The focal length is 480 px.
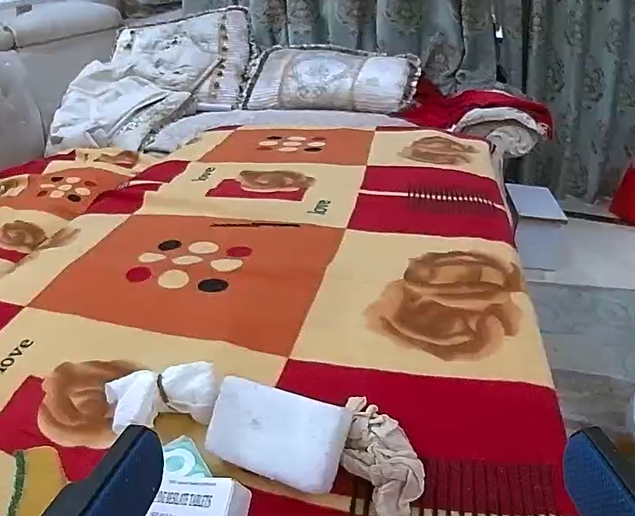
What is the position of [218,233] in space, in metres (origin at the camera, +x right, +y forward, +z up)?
(-0.132, 0.631, 0.033)

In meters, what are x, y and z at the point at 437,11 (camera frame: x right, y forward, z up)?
(0.460, 1.706, 1.001)

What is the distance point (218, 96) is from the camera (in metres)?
1.85

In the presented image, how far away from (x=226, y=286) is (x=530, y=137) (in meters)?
1.07

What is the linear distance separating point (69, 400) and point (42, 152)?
1.48 meters

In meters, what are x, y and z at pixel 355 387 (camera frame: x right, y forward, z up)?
(0.030, 0.374, -0.103)

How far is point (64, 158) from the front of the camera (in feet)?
4.27

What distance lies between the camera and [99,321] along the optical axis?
465mm

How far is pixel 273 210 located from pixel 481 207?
30.7cm

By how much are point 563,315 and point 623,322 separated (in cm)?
20.0

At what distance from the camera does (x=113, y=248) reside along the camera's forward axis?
61.5cm

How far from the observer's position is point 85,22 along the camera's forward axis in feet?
5.90

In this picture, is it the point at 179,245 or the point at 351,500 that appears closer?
the point at 351,500

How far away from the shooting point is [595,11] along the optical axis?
164.0cm

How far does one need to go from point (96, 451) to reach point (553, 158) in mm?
2185

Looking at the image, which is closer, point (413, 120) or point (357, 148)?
point (357, 148)

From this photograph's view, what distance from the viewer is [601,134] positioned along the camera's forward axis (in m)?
1.85

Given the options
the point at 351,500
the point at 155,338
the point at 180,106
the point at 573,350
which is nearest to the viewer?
the point at 351,500

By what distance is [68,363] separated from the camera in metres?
0.41

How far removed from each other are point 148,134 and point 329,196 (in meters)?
1.12

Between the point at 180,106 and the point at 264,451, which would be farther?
the point at 180,106

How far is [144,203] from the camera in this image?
747 mm

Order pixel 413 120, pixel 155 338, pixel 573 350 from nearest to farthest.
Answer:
1. pixel 155 338
2. pixel 573 350
3. pixel 413 120
